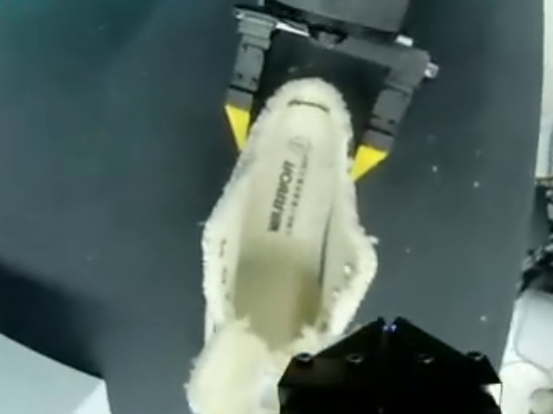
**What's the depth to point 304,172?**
0.271 metres

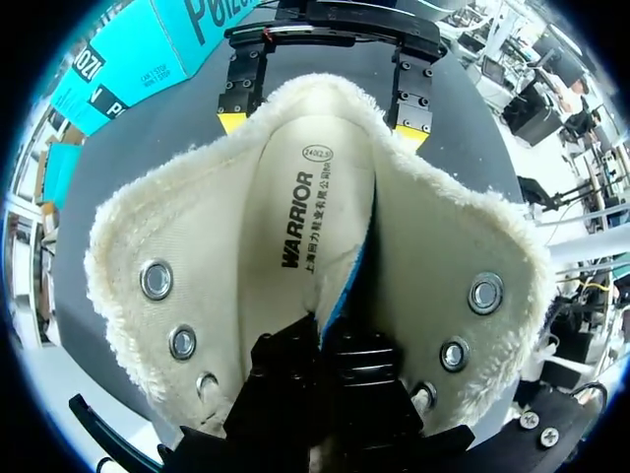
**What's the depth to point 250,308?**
0.099 metres

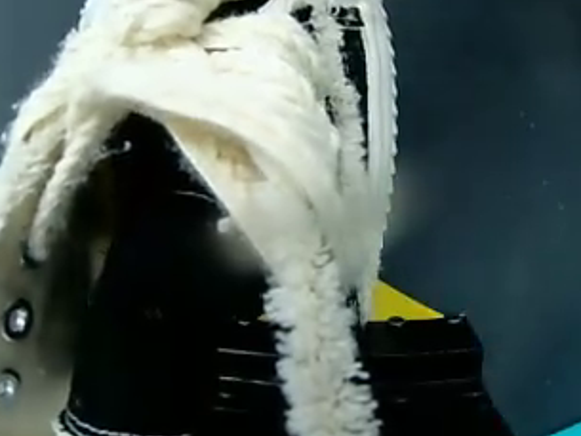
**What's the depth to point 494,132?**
0.206 metres

